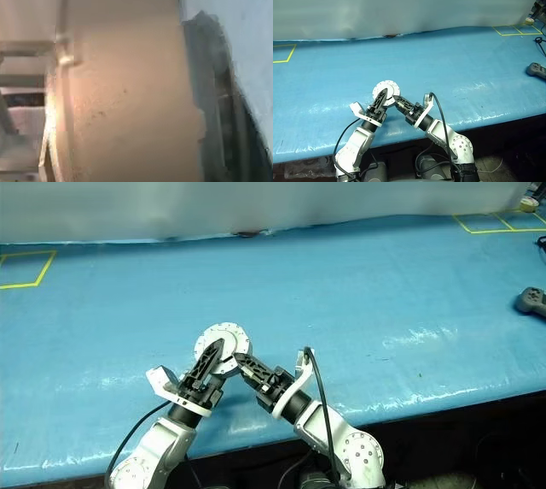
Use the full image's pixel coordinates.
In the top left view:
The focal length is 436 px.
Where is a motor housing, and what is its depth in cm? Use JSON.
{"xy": [123, 159], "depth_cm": 8.7}
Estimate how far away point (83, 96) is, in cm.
8.9
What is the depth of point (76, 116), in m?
0.090
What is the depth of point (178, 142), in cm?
8.5
